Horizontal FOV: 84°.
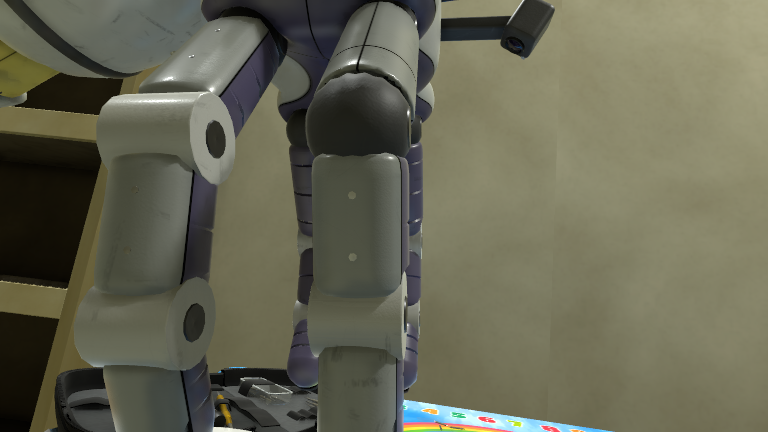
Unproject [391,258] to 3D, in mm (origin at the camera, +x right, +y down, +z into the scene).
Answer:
(2, 11, 113)

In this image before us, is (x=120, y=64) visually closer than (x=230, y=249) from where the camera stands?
Yes

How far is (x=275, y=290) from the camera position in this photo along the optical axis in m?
0.779

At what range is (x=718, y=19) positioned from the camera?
2.745ft

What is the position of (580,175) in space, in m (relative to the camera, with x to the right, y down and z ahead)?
(0.371, -0.076, 0.804)

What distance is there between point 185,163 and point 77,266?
52.9 cm

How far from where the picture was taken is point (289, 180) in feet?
2.699

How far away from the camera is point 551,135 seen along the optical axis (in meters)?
0.827

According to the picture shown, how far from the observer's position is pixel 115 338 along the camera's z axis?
11.0 centimetres

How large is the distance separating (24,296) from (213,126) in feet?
1.873

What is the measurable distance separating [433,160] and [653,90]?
1.460ft

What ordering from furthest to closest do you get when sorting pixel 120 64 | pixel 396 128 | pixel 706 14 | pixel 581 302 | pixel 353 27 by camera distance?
pixel 706 14, pixel 581 302, pixel 120 64, pixel 353 27, pixel 396 128

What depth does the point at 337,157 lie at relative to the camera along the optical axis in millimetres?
112

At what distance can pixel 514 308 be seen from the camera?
2.496 feet

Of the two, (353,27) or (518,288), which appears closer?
(353,27)

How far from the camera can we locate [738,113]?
792mm

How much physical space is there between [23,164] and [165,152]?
3.109 ft

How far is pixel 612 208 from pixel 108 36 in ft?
2.597

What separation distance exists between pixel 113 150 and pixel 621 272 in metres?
0.817

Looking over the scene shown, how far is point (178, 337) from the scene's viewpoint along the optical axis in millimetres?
113

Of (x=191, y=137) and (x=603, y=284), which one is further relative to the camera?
(x=603, y=284)

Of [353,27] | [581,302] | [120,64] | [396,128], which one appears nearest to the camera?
[396,128]

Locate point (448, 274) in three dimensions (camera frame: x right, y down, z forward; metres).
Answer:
(0.117, 0.107, 0.777)
